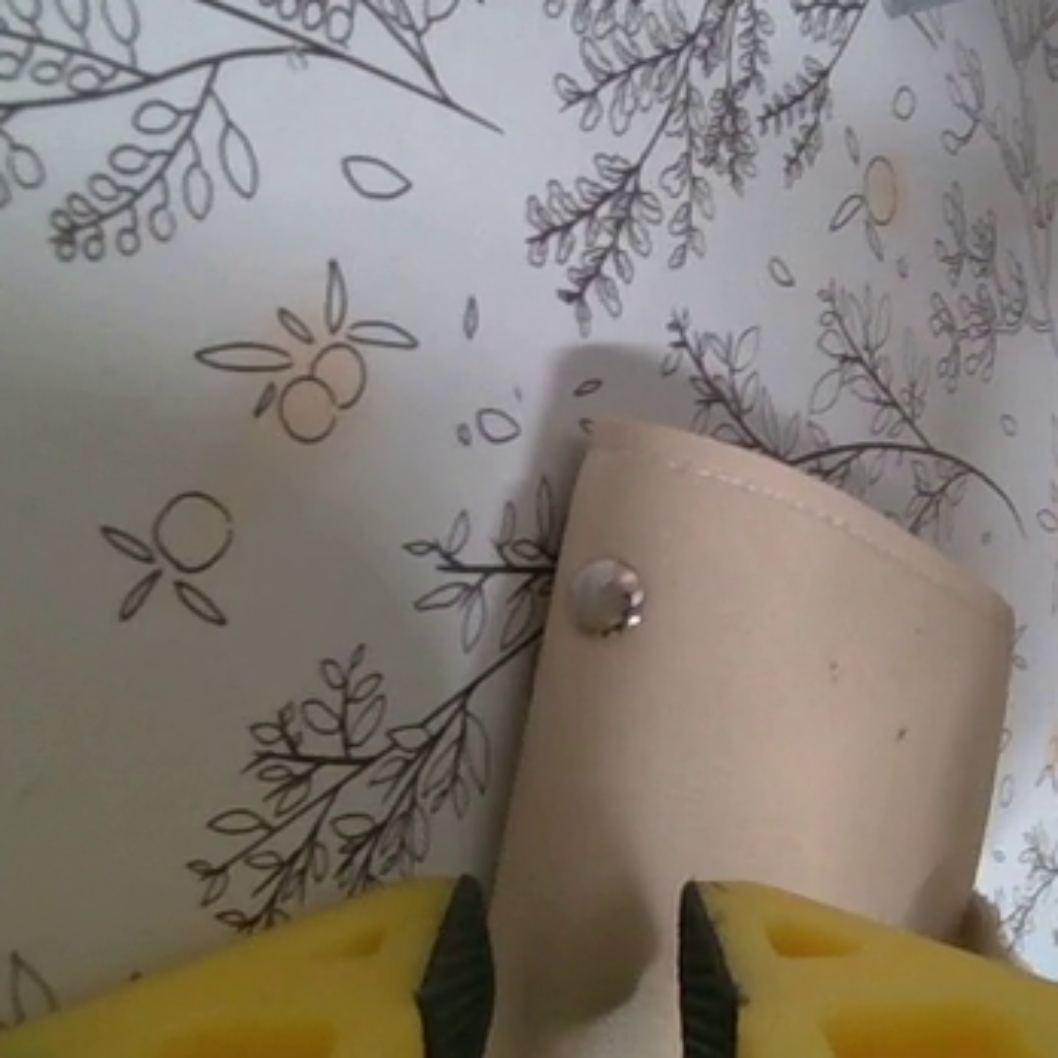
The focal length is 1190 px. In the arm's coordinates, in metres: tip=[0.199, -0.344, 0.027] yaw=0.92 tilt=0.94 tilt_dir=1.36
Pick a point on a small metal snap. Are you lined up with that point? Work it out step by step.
Small metal snap: at (611, 596)
Spot straight below the gripper: (550, 923)
Gap right in the image ≈ 0.009 m
Gap up in the image ≈ 0.026 m
Image right, in the arm's axes = (cos(yaw), sin(yaw)) = (cos(0.92), sin(0.92)) = (0.606, 0.796)
Image up, in the arm's axes = (-sin(yaw), cos(yaw)) = (-0.796, 0.606)
Move = gap right * image right + gap up * image up = 0.009 * (0.606, 0.796) + 0.026 * (-0.796, 0.606) = (-0.015, 0.023) m
New position = tip + move = (0.199, -0.344) + (-0.015, 0.023) = (0.184, -0.321) m
Distance to move = sqrt((-0.015)^2 + 0.023^2) = 0.027 m
Lined up (within 0.02 m)? 0.027 >= 0.02, so no
